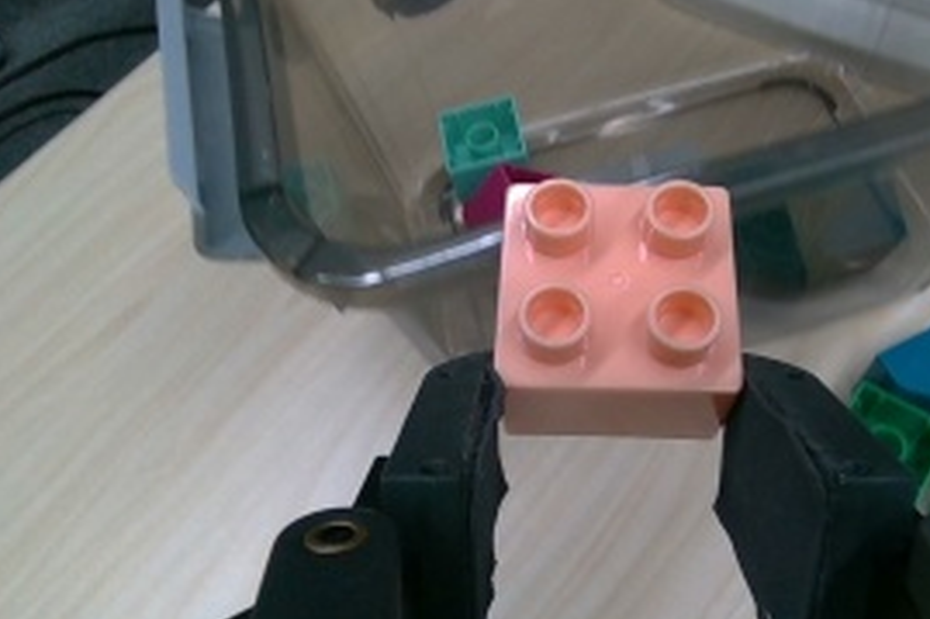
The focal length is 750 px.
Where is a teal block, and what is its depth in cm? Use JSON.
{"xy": [482, 133], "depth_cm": 29.6}
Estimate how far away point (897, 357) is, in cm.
23.9
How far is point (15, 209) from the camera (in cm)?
34.9
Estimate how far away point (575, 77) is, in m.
0.339
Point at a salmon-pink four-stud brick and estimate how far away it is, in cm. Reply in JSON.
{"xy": [617, 361], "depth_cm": 9.7}
